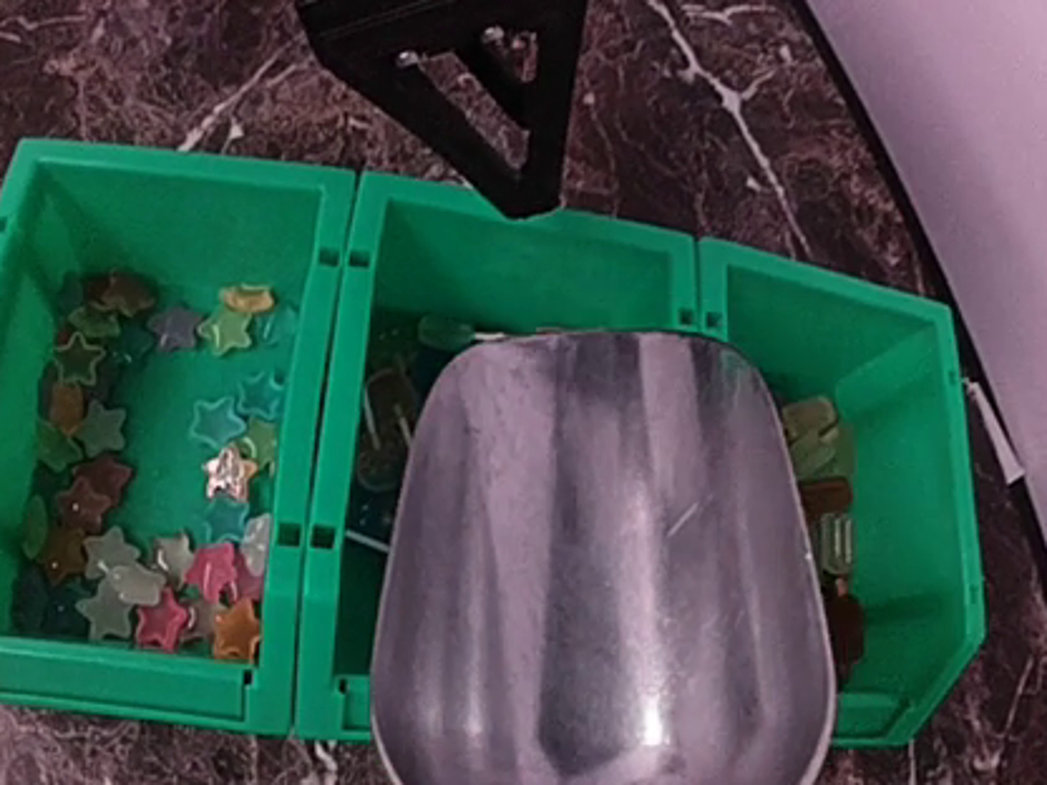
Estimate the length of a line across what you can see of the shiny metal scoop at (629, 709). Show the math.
Actual size ≈ 5.2 cm
Edges: (383, 753), (832, 674)
Apparent size = √((832 − 383)² + (753 − 674)²) = 456 px
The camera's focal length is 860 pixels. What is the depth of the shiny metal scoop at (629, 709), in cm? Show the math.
Distance = focal length × actual size ÷ apparent size = 860 × 5.2 ÷ 456 = 9.8 cm
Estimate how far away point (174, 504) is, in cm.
28.8
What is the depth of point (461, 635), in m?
0.09
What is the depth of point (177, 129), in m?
0.33
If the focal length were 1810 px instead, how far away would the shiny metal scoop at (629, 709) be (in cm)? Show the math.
Distance = focal length × actual size ÷ apparent size = 1810 × 5.2 ÷ 456 = 20.6 cm
